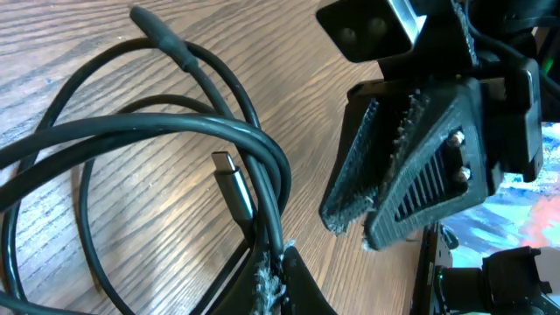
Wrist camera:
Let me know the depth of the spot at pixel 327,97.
The camera is 0.415 meters from the spot at pixel 327,97.
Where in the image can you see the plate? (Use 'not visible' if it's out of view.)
not visible
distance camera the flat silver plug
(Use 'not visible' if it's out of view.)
About 0.100 meters.
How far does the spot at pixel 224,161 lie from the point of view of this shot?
0.099 meters or so.
